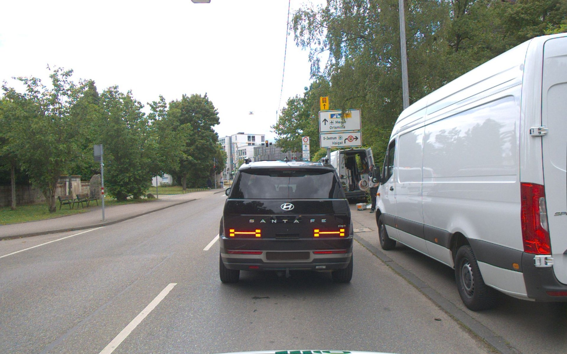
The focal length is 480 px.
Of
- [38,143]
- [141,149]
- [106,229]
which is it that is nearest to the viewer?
[106,229]

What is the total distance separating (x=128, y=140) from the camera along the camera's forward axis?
3149 cm

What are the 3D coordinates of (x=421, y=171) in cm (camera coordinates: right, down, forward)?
(197, -4, 705)

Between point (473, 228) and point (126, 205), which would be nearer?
point (473, 228)

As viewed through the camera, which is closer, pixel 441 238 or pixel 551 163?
pixel 551 163

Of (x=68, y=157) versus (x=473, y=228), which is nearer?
(x=473, y=228)

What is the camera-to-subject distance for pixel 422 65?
18921 mm

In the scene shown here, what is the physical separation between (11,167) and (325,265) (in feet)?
91.5

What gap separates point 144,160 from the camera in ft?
105

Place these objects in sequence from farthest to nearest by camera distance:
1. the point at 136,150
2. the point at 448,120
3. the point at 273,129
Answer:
the point at 273,129 → the point at 136,150 → the point at 448,120

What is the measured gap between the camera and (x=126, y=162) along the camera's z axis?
104 ft

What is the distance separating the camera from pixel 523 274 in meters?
4.22

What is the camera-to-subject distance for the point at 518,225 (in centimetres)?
424

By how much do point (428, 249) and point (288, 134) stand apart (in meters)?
56.2

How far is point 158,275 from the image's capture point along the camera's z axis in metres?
7.36

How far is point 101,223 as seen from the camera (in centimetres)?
1830

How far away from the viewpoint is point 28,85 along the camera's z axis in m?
20.9

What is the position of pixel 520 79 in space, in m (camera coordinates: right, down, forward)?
(2.10, -0.81, 4.30)

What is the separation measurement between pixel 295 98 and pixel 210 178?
61.1ft

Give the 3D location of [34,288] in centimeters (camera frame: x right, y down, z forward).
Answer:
(-372, 159, 699)

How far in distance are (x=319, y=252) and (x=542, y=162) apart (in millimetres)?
2853

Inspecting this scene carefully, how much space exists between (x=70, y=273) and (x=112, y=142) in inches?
985

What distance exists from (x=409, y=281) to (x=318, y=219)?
1.97m
